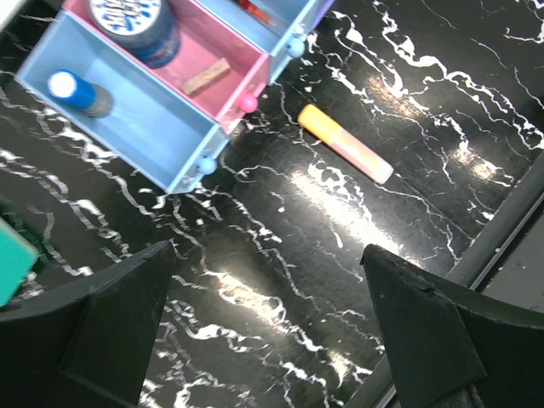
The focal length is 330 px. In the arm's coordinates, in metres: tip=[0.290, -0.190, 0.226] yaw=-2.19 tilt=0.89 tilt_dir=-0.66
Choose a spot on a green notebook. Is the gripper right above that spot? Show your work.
Green notebook: pixel (18, 254)
Going straight down, the gripper lands at: (260, 228)
Offset right in the image ≈ -0.251 m
Offset up in the image ≈ -0.028 m
Image right, in the arm's axes = (cos(yaw), sin(yaw)) = (cos(-2.19), sin(-2.19)) = (-0.580, -0.814)
Image up, in the arm's axes = (-sin(yaw), cos(yaw)) = (0.814, -0.580)
Move = offset right × image right + offset up × image up = -0.251 × (-0.580, -0.814) + (-0.028) × (0.814, -0.580) = (0.123, 0.221) m
Goal = tip + move = (0.290, -0.190) + (0.123, 0.221) = (0.413, 0.031) m
Distance to move = √(0.123² + 0.221²) = 0.253 m
Lined up (within 0.02 m)? 0.253 ≥ 0.02, so no
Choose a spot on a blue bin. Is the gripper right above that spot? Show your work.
Blue bin: pixel (155, 131)
Going straight down, the gripper lands at: (260, 228)
Offset right in the image ≈ -0.115 m
Offset up in the image ≈ 0.105 m
Image right, in the arm's axes = (cos(yaw), sin(yaw)) = (cos(-2.19), sin(-2.19)) = (-0.580, -0.814)
Image up, in the arm's axes = (-sin(yaw), cos(yaw)) = (0.814, -0.580)
Move = offset right × image right + offset up × image up = -0.115 × (-0.580, -0.814) + 0.105 × (0.814, -0.580) = (0.152, 0.033) m
Goal = tip + move = (0.290, -0.190) + (0.152, 0.033) = (0.442, -0.157) m
Distance to move = √(0.152² + 0.033²) = 0.156 m
Lined up (within 0.02 m)? 0.156 ≥ 0.02, so no
